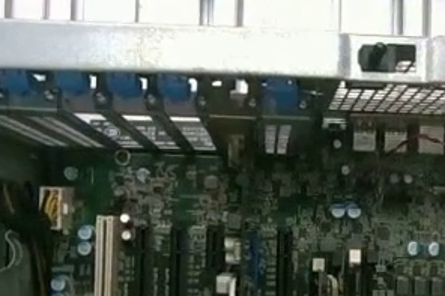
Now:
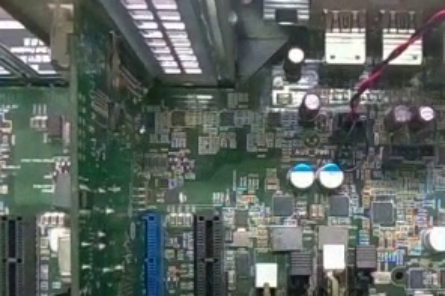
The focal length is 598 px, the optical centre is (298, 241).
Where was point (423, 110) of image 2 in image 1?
[406, 176]
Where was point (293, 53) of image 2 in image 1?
[336, 142]
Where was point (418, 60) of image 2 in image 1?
[404, 151]
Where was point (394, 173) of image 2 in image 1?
[389, 210]
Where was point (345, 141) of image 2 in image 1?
[362, 191]
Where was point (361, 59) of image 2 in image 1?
[373, 147]
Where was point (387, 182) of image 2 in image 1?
[385, 215]
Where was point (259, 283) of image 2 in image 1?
[314, 269]
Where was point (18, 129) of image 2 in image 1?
[179, 179]
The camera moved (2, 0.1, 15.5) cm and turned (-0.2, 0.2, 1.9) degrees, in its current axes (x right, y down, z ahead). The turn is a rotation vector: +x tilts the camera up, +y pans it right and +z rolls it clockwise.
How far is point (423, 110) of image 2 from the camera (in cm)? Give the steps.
In image 1: (406, 176)
Lens distortion: small
Corrected for the turn = (406, 176) rotated by (0.2, -0.2, -1.9) degrees = (402, 170)
Parallax in y = 170 − 110 = 60 px
Pixels from centre = 170 − 241 = -71 px
Depth = (focal length × move down − pixels from centre × move ahead) ÷ parallax = (598 × 0.1 − (-71) × 15.5) ÷ 60 = (59.8 − (-1100.5)) ÷ 60 = 1160.3 ÷ 60 = 19.3 cm
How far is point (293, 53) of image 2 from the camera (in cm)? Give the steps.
In image 1: (336, 142)
Lens distortion: small
Corrected for the turn = (336, 142) rotated by (0.2, -0.2, -1.9) degrees = (331, 139)
Parallax in y = 139 − 53 = 86 px
Pixels from centre = 139 − 241 = -102 px
Depth = (focal length × move down − pixels from centre × move ahead) ÷ parallax = (598 × 0.1 − (-102) × 15.5) ÷ 86 = (59.8 − (-1581)) ÷ 86 = 1640.8 ÷ 86 = 19.1 cm
